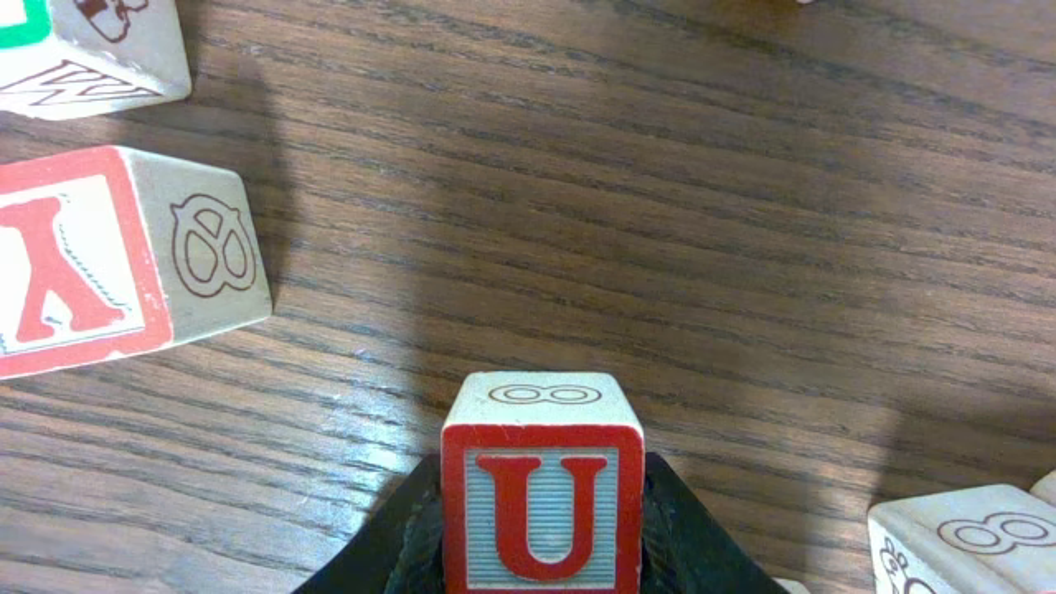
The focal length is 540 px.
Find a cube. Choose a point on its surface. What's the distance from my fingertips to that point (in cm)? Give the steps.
Where the fingertips would meet: at (527, 487), depth: about 9.5 cm
Cube: at (545, 443), depth: about 7.9 cm
Forward = object depth - fingertip depth = 7.9 - 9.5 = -1.6 cm
Right of the fingertips: about 0.3 cm
Down from the fingertips: about -1.2 cm
Distance = sqrt(forward^2 + right^2 + down^2) = sqrt((-1.6)^2 + 0.3^2 + (-1.2)^2) = 2.0 cm
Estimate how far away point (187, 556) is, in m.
0.115
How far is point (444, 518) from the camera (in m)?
0.081
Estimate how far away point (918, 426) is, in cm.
11.0
